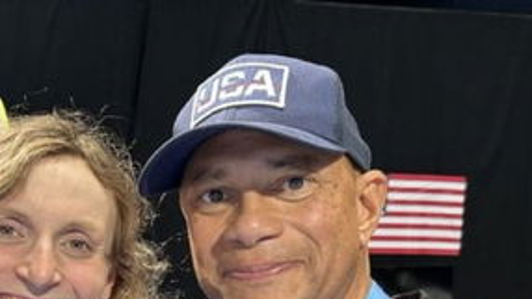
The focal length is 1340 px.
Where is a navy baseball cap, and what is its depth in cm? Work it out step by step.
Position in the image: (261, 110)
Edges: (147, 160), (343, 93)
Size in pixels = √((343 - 147)² + (160 - 93)²) = 207 px
Real size ≈ 19.0 cm
Depth = focal length × real size / size in pixels = 1340 × 19.0 / 207 = 123.0 cm
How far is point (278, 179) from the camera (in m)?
1.23
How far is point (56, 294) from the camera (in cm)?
132.4
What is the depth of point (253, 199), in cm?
123.2
